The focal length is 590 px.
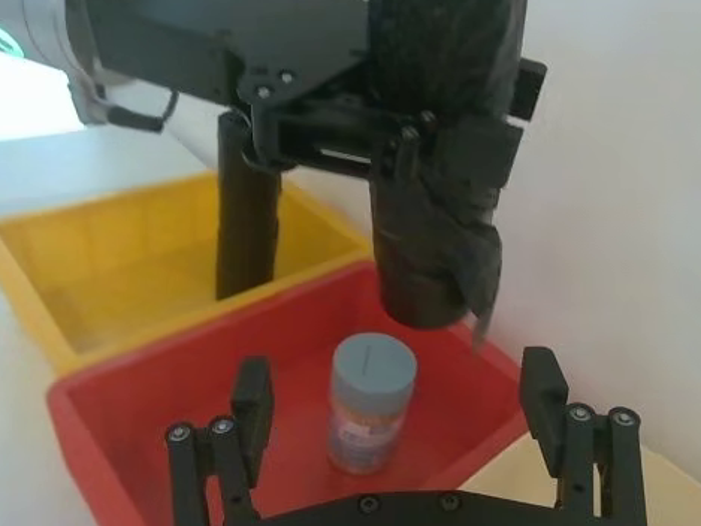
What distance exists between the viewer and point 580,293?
14.45 inches

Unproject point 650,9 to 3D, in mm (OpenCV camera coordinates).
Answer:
(150, -127, 285)

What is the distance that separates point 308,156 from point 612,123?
0.216m

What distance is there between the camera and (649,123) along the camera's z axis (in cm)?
30.0

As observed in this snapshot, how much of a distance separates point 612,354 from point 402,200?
0.768 ft

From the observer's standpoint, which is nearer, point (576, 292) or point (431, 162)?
point (431, 162)

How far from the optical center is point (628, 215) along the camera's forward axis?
32.6cm

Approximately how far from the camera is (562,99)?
33.4 cm

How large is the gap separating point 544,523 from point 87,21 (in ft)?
0.672

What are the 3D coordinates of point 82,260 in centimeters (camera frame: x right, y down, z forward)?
(-22.4, -0.2, 50.1)

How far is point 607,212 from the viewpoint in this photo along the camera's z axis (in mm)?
335

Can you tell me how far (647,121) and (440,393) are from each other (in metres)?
0.231

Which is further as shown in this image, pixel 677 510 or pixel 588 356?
pixel 588 356

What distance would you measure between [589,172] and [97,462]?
0.305 m

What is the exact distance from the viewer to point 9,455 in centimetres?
36.9

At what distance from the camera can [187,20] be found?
19.0 cm

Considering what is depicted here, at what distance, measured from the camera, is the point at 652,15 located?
11.22 inches

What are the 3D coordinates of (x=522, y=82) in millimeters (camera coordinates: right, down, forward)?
(58, -61, 196)

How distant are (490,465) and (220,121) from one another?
0.271 m

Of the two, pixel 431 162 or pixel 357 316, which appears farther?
pixel 357 316

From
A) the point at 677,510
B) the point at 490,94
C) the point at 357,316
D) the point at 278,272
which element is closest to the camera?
the point at 490,94

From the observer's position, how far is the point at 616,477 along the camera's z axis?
5.23 inches

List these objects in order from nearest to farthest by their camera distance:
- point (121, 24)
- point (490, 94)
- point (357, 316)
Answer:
point (490, 94)
point (121, 24)
point (357, 316)
